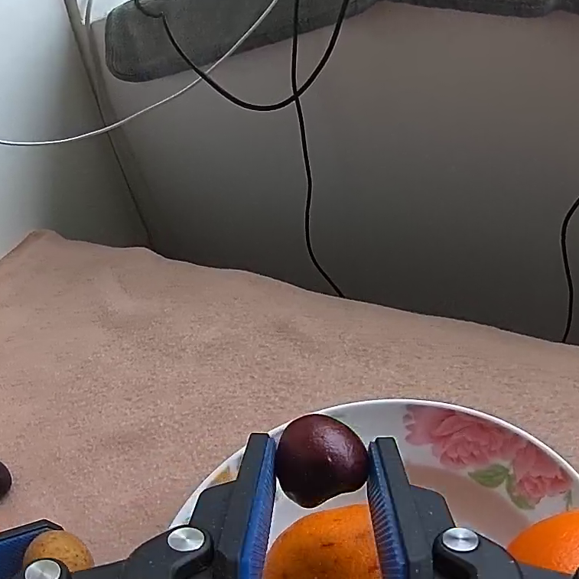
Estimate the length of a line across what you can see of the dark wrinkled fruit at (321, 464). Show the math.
True size ≈ 2.2 cm
Endpoints: (302, 416), (334, 496)
Apparent size = √((334 − 302)² + (496 − 416)²) = 86 px
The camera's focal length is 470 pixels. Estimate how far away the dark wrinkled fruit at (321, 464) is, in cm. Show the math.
Distance = focal length × true size / apparent size = 470 × 2.2 / 86 = 12.0 cm
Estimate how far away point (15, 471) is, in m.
0.235
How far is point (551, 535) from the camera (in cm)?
11.2
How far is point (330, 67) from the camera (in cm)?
32.1
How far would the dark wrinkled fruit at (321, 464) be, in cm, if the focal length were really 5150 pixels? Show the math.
Distance = focal length × true size / apparent size = 5150 × 2.2 / 86 = 131.7 cm
